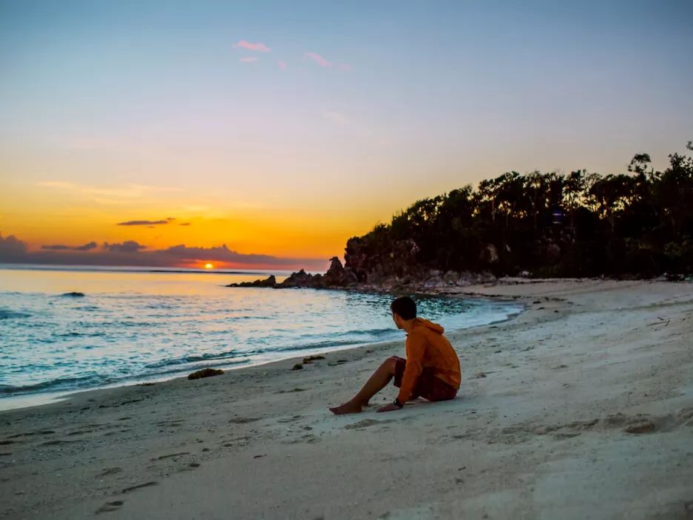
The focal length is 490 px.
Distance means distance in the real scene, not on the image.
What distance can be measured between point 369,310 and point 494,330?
57.9 ft

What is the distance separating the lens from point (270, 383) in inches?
372

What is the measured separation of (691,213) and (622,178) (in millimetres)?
13219

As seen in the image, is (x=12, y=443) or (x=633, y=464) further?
(x=12, y=443)

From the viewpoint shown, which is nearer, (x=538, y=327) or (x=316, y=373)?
(x=316, y=373)

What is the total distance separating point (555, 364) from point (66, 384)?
10.0m

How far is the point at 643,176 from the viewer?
55271 mm

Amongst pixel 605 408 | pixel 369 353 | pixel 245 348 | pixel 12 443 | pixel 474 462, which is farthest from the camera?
pixel 245 348

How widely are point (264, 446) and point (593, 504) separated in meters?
2.87

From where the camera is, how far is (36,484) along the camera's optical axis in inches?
161

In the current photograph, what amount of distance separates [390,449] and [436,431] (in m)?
0.57

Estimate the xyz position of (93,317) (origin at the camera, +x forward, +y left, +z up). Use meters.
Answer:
(26.56, 13.92, -3.17)

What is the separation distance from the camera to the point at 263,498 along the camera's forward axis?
3240 mm

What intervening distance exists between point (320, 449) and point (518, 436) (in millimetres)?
1603

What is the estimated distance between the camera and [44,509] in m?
3.51

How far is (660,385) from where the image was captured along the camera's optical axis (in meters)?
4.59

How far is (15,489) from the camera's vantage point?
4.02 meters

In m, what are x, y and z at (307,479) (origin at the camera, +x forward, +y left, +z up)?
(3.48, 0.27, -1.55)

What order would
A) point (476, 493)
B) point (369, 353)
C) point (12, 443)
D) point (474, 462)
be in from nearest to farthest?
point (476, 493), point (474, 462), point (12, 443), point (369, 353)

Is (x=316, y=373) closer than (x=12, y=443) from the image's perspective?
No

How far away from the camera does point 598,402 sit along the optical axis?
4502mm

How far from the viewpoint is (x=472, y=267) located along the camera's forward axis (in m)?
74.5

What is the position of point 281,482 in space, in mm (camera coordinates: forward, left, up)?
(3489, 461, -1585)
